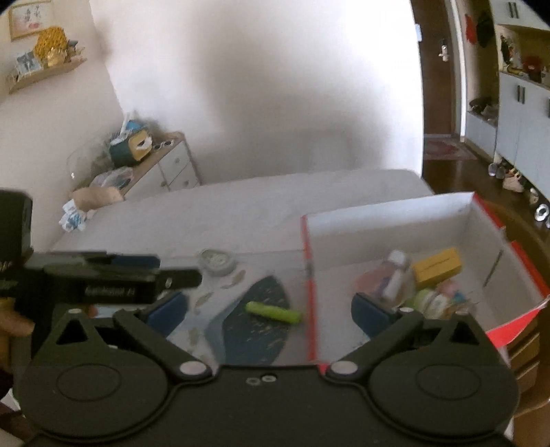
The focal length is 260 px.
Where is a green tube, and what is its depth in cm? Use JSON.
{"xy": [273, 312], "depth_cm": 34.2}
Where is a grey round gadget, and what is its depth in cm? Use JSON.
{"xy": [217, 261], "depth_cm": 44.9}
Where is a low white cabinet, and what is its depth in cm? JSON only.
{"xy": [168, 164], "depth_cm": 107.0}
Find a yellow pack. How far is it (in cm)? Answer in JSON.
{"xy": [437, 266], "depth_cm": 27.2}
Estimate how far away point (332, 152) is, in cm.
119.3
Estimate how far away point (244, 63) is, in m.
0.951
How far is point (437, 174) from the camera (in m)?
1.696
